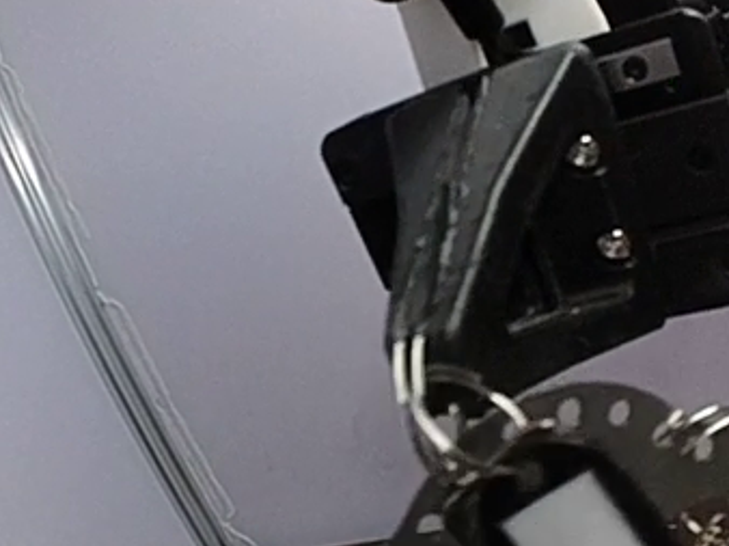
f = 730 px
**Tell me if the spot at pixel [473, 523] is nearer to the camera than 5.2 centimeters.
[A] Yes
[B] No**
[B]

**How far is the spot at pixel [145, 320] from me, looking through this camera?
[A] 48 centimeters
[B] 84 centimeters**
[B]

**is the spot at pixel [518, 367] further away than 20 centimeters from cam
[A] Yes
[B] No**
[B]

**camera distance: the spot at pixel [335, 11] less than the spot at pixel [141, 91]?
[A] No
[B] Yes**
[B]

